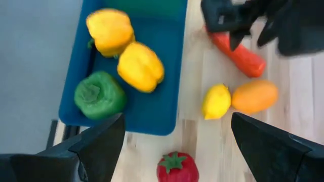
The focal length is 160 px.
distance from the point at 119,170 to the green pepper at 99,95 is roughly 6.0in
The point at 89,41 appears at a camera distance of 12.1in.
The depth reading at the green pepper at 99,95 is 9.8in.
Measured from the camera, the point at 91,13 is 12.4in away.
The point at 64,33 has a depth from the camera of 50.2in.
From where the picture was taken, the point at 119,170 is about 11.9in away.
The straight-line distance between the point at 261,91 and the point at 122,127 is 10.1in.
